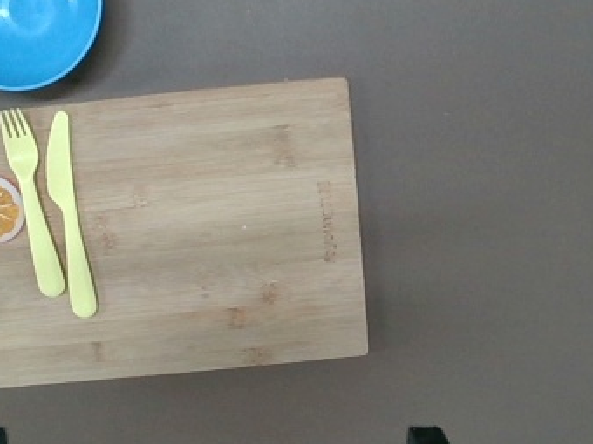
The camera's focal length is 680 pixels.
How far off is the spot at pixel column 552, row 164 from whoever took this picture? 58.3 cm
If I'm looking through this camera, how far away is the spot at pixel column 393, row 378? 61.2 cm
How far into the scene is the cutting board located at column 157, row 228, counting from the camera? 56.1 cm
